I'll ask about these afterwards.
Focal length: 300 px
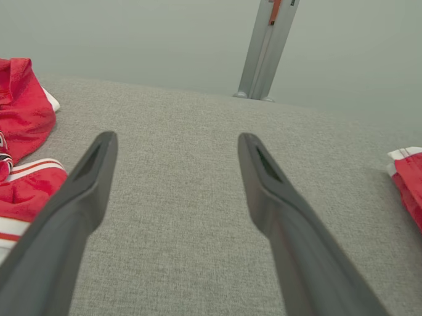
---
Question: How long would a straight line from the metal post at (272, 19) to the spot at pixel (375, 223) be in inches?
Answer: 21.1 in

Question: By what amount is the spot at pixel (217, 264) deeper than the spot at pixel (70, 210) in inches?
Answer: 6.0 in

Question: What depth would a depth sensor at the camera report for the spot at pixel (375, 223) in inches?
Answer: 11.2 in

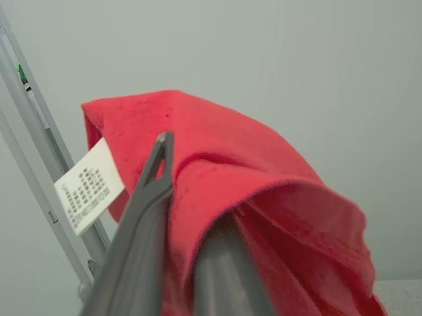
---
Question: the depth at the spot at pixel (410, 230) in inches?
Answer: 21.5 in

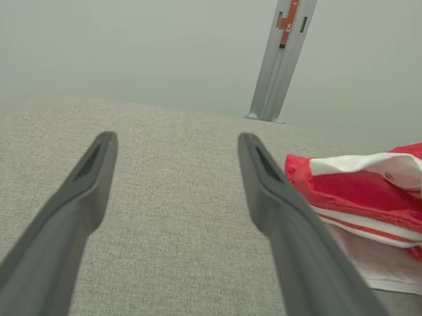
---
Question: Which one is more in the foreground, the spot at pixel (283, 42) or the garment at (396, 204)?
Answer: The garment at (396, 204)

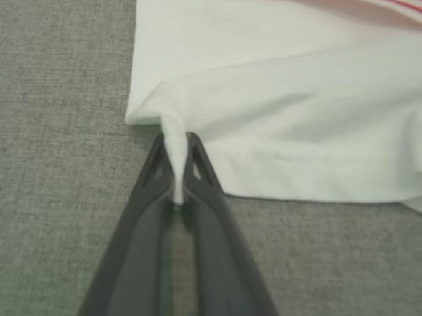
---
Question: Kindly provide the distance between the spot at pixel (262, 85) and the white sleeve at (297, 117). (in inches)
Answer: 0.6 in

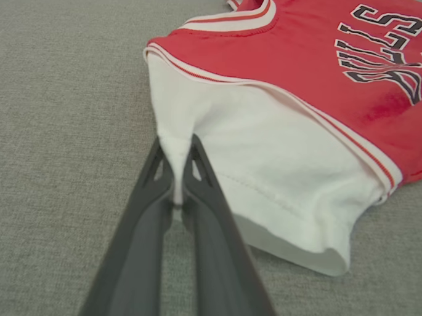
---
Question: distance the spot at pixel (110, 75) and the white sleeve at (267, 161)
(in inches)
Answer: 5.4 in

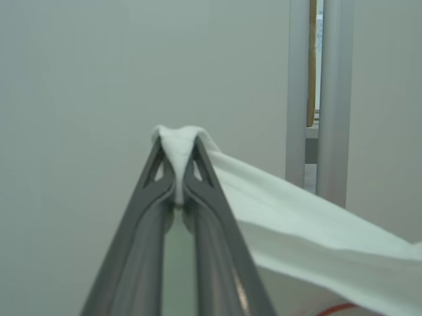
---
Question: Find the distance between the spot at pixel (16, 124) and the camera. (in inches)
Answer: 14.6 in

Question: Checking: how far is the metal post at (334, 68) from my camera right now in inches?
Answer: 17.0 in

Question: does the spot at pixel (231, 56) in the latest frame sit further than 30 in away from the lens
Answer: No

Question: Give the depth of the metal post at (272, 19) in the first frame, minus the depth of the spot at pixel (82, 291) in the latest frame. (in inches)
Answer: 10.3 in

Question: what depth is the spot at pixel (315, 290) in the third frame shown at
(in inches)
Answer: 2.7 in

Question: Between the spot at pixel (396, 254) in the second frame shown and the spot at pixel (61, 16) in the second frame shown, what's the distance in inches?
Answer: 28.8 in

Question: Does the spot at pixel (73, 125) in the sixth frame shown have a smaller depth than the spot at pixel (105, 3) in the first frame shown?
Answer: Yes

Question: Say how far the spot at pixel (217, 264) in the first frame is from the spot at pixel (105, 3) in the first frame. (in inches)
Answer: 24.5 in

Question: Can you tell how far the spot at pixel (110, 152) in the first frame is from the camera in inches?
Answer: 3.6 in

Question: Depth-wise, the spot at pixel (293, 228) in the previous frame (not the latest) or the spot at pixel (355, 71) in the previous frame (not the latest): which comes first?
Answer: The spot at pixel (293, 228) in the previous frame (not the latest)

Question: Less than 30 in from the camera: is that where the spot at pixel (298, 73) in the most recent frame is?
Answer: Yes

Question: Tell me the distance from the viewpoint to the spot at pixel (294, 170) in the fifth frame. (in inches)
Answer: 6.0 in

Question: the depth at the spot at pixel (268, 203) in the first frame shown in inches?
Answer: 3.4 in

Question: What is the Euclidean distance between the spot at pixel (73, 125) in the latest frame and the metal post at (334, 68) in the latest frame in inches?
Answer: 14.5 in

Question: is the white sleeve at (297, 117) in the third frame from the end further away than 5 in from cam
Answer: No

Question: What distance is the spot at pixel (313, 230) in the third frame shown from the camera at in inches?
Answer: 3.1 in

